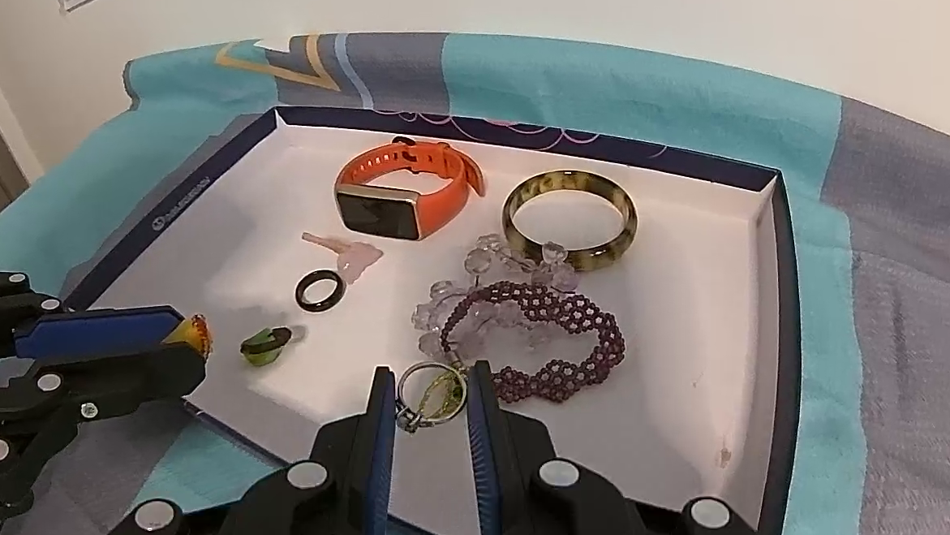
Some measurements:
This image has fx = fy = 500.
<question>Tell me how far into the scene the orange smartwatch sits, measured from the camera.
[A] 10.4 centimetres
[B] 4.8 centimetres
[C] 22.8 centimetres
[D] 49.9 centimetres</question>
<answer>[C]</answer>
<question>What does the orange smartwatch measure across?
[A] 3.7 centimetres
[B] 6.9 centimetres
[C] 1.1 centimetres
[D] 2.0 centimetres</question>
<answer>[B]</answer>
